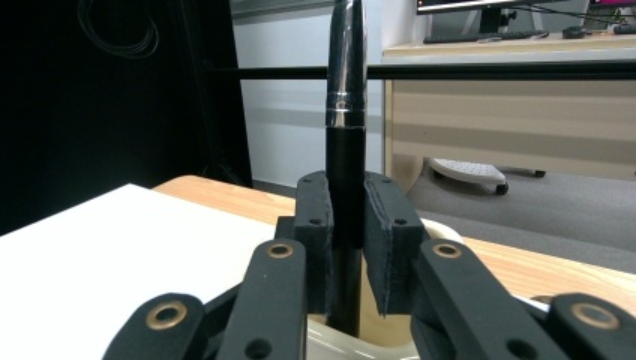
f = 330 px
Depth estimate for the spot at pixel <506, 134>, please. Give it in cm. 114 cm
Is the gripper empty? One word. No
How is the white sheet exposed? It is very bright and looks washed out, with almost no visible detail.
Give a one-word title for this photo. Grasp
